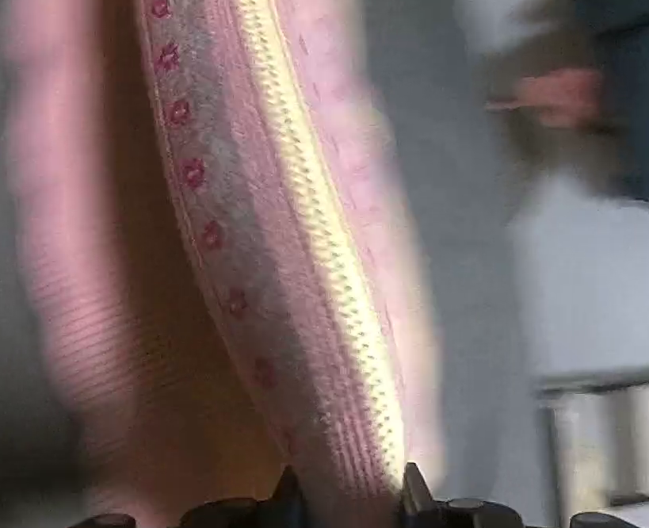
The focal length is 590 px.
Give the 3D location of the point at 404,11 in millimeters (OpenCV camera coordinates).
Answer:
(63, -210, 455)

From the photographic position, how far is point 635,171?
4.273ft

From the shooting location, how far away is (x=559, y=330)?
1649 mm

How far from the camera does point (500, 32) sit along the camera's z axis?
1.537m

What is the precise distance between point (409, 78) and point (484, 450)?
0.289 m

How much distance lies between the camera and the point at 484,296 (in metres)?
0.498

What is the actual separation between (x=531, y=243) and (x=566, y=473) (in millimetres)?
736

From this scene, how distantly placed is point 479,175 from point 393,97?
19.2 centimetres

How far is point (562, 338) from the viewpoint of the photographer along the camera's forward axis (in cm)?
164.3

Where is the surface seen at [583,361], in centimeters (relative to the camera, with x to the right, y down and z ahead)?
(76.0, 27.2, 160.4)

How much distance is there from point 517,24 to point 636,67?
0.406m

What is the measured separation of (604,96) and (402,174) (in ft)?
3.864

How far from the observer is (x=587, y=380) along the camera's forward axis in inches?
62.67

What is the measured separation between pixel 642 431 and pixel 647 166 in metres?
0.719

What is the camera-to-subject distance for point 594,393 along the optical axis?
1482 mm

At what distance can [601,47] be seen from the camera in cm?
126.8

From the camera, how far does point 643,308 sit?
152.8 cm

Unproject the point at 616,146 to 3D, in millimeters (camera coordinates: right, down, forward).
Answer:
(851, -370, 1581)
